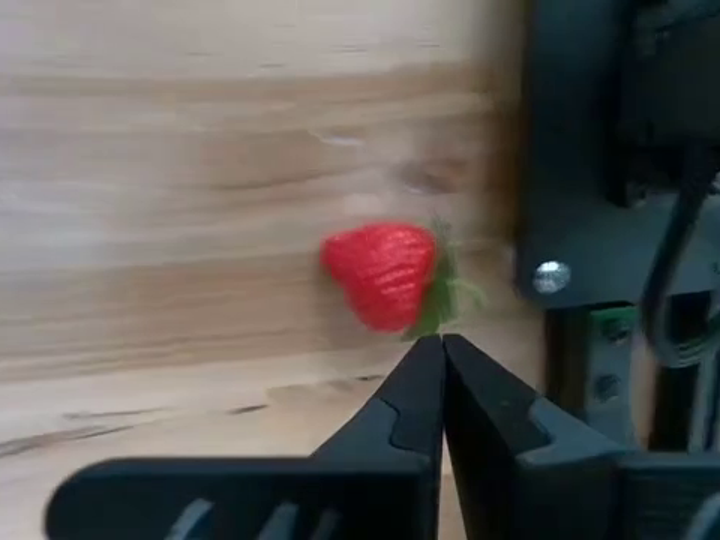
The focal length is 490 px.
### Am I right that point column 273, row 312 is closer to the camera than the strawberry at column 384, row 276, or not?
No

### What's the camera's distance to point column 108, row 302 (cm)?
Roughly 15 centimeters

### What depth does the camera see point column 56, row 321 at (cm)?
Roughly 15 centimeters

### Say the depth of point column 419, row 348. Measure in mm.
Roughly 96 millimeters

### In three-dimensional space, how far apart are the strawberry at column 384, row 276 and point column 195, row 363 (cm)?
Roughly 7 centimeters

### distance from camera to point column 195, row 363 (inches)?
Roughly 6 inches

